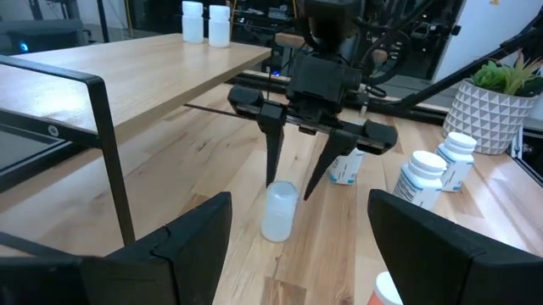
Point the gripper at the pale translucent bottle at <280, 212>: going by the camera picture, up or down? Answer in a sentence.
In this camera frame, the fingers aim at the pale translucent bottle at <280, 212> once they move down.
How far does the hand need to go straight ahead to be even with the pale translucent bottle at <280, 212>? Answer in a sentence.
Projected onto the approach axis, the distance from the fingertips to the pale translucent bottle at <280, 212> comes to 152 millimetres.
